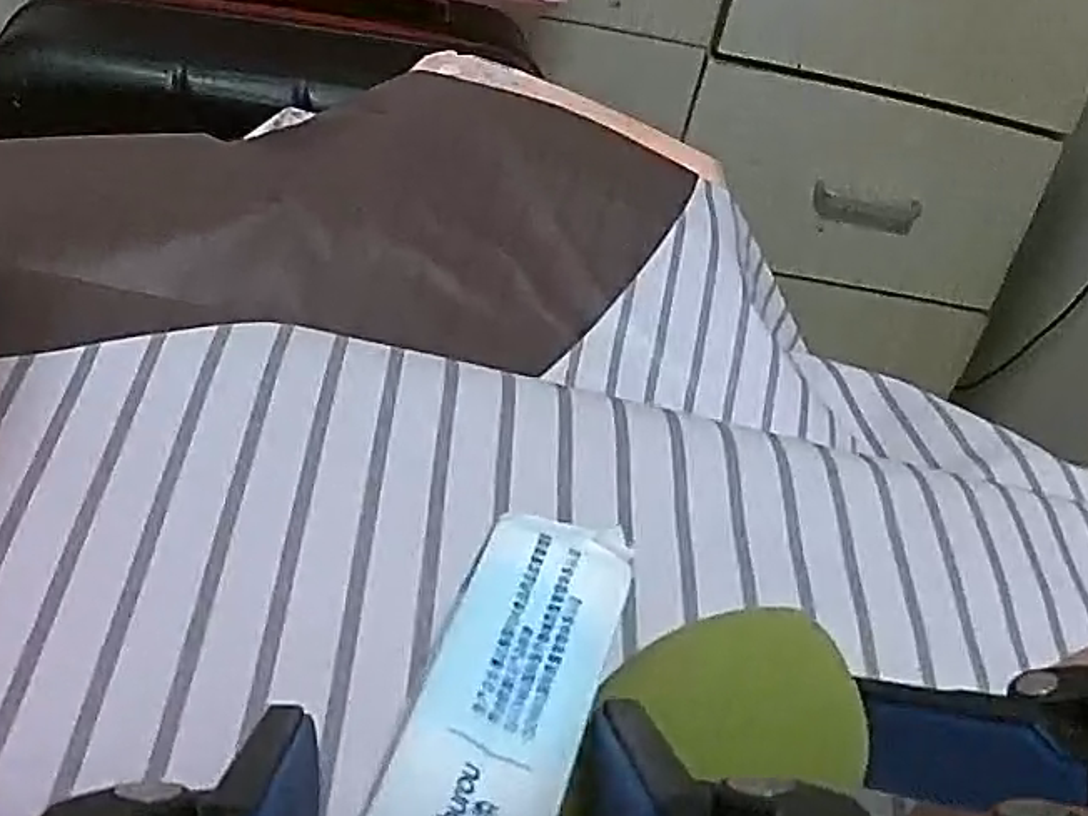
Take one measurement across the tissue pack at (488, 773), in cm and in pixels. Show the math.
True size ~ 1.9 cm
Endpoints: (398, 742), (563, 800)
Size in pixels = sqrt((563 - 398)**2 + (800 - 742)**2) = 175 px
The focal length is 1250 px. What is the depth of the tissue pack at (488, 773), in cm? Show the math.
Depth = focal length * true size / size in pixels = 1250 * 1.9 / 175 = 13.6 cm
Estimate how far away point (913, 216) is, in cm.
102.3
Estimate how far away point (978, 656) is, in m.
0.236
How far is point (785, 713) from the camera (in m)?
0.170
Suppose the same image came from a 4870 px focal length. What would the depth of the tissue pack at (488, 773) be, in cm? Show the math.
Depth = focal length * true size / size in pixels = 4870 * 1.9 / 175 = 52.9 cm
